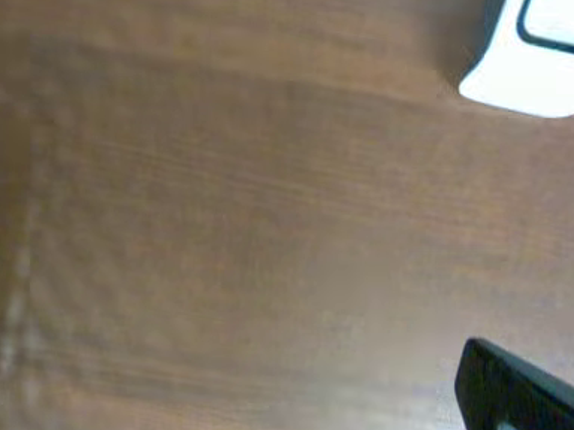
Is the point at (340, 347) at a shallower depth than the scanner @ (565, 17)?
No.
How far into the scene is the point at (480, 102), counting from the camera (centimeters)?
40.5 cm.
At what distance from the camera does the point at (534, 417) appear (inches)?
3.2 in.
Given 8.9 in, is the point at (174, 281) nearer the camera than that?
No.
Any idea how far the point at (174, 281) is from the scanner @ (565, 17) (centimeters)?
33.1 cm.
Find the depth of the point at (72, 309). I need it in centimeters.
37.4 cm.
